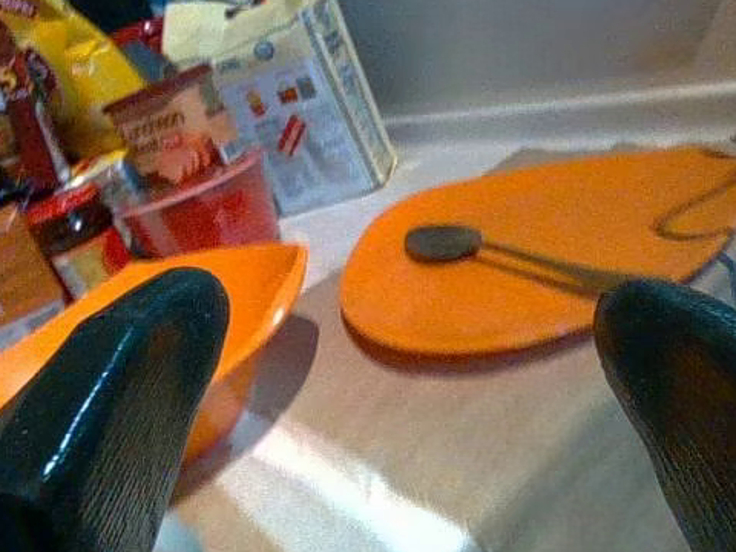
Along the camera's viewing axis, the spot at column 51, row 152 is 0.50 m out.
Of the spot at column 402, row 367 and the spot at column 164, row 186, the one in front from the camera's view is the spot at column 402, row 367.
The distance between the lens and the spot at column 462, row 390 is 0.27 m.
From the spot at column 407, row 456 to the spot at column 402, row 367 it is 0.06 m.
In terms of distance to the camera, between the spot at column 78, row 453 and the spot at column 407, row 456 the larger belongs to the spot at column 407, row 456.
